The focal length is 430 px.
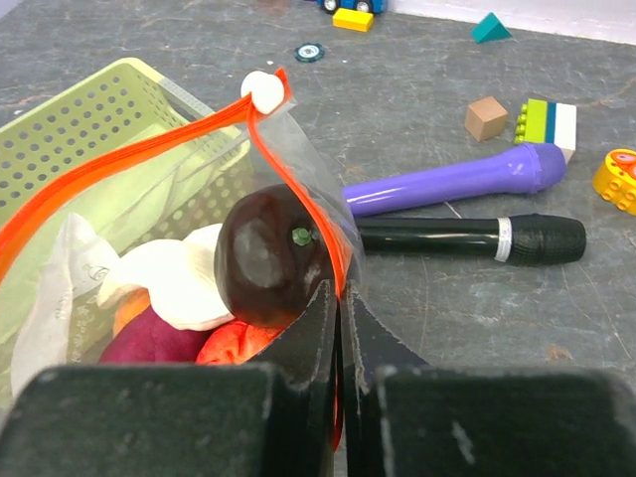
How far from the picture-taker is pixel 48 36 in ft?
2.142

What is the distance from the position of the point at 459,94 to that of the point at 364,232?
0.791ft

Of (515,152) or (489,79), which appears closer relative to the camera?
(515,152)

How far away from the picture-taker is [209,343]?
19.9 cm

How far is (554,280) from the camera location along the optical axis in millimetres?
362

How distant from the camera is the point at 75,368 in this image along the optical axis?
3.6cm

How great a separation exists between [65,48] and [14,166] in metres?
0.284

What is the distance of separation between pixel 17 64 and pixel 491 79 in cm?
64.0

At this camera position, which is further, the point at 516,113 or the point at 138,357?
the point at 516,113

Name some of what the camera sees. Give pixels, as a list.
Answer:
- zipper (75, 190)

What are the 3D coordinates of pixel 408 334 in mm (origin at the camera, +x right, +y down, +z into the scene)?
(76, 79, 351)

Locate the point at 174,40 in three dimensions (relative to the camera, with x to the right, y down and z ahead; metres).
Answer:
(-0.201, -0.279, 0.615)

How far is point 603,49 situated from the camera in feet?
1.693

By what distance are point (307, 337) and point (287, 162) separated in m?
0.091

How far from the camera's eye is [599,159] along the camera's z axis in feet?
1.396

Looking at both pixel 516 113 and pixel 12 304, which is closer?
pixel 12 304

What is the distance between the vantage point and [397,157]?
0.455 m

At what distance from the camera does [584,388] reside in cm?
3.2
